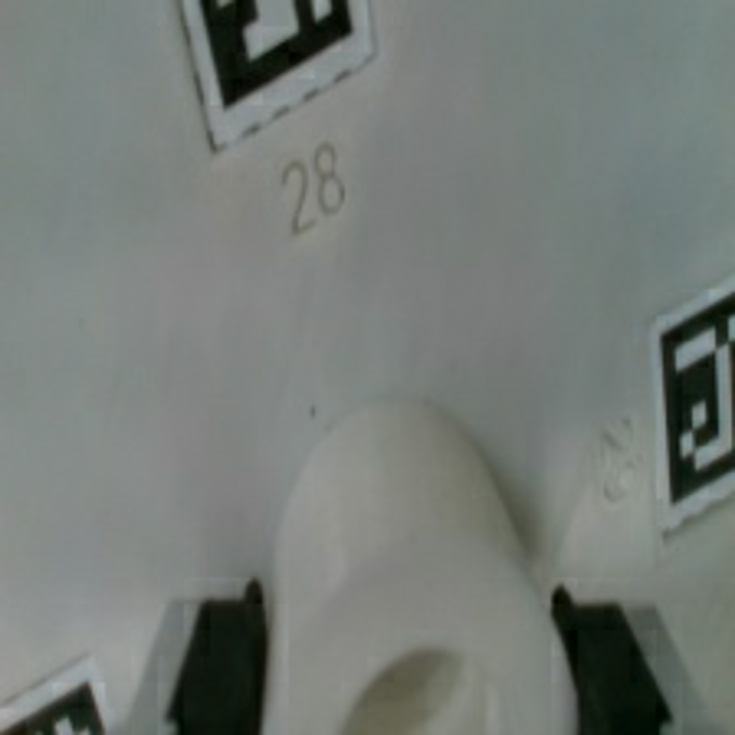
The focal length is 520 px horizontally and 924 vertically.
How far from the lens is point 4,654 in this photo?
0.287 feet

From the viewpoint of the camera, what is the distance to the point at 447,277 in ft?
0.279

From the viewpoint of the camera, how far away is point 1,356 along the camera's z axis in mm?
79

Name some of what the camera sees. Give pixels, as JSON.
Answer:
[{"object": "raised white hub", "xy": [408, 559]}]

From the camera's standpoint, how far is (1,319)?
0.078 metres
